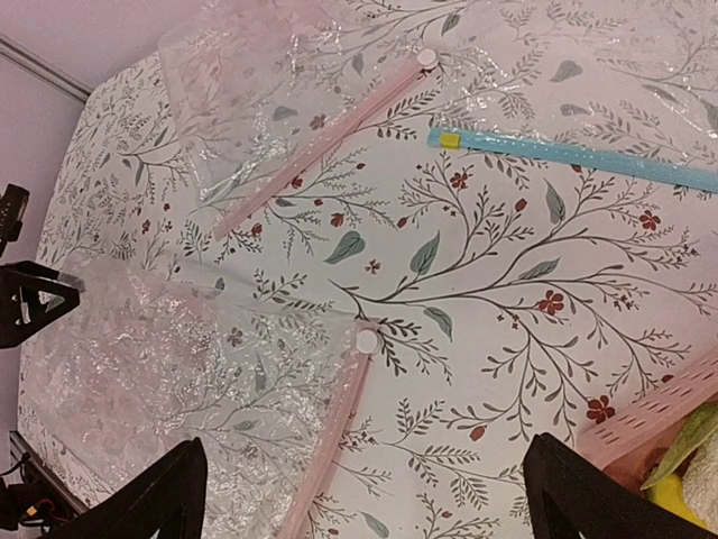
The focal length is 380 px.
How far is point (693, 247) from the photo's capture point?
0.608ft

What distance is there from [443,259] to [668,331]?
160 mm

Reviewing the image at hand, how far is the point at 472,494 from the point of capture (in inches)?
8.21

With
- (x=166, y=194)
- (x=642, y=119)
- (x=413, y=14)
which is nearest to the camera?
(x=642, y=119)

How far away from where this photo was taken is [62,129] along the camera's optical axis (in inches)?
24.11

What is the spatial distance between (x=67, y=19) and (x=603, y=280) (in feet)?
2.699

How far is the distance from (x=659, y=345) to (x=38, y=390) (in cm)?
77.6

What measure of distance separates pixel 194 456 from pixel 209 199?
31.2cm

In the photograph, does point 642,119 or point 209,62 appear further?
point 209,62

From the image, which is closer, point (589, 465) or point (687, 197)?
point (589, 465)

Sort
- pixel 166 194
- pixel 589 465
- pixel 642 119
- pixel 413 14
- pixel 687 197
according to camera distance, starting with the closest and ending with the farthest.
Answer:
pixel 589 465 < pixel 687 197 < pixel 642 119 < pixel 413 14 < pixel 166 194

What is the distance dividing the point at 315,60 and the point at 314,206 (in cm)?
16.7

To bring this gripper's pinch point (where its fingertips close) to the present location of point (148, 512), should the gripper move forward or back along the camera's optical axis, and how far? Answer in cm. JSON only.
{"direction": "back", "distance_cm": 3.1}

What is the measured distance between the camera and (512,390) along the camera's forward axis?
0.711ft

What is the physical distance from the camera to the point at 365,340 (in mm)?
262

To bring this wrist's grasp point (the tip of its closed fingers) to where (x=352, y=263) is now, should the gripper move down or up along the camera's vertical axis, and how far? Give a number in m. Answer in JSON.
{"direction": "up", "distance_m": 0.056}

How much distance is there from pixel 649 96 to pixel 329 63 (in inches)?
11.37

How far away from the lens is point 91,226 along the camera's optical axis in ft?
1.495

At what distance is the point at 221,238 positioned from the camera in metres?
0.337

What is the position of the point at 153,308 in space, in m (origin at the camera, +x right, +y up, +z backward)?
(-0.216, -0.042, -0.357)

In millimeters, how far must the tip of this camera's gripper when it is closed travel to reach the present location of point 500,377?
155

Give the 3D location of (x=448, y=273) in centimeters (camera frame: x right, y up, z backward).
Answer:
(5.8, -0.4, -25.0)

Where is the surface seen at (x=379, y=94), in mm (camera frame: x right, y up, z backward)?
(16, 141, -290)

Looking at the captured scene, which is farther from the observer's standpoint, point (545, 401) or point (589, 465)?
point (545, 401)

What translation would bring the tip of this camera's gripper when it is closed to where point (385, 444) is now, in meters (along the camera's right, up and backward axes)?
(0.015, -0.066, -0.145)

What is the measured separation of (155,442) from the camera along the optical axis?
0.319m

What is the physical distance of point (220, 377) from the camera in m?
0.303
